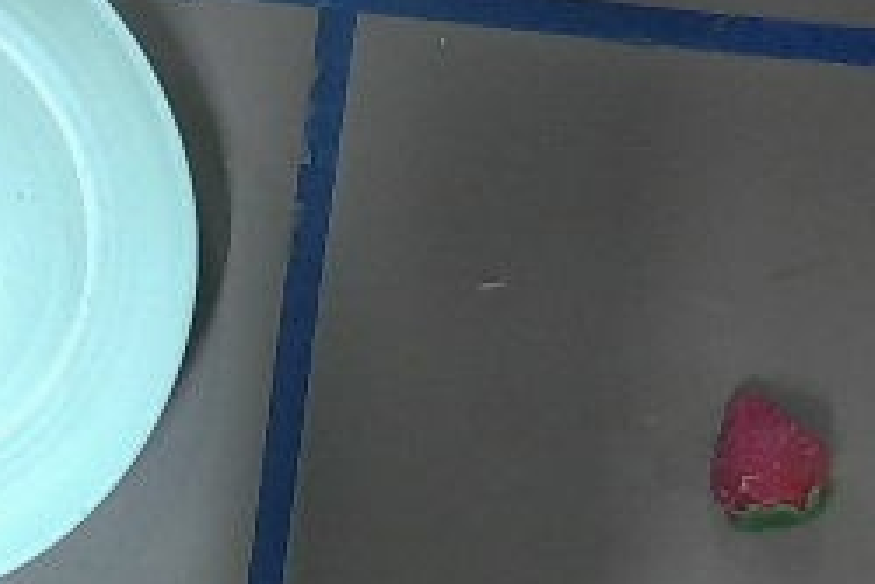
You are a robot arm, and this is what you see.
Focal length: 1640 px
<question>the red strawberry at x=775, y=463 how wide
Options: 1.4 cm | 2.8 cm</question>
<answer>2.8 cm</answer>
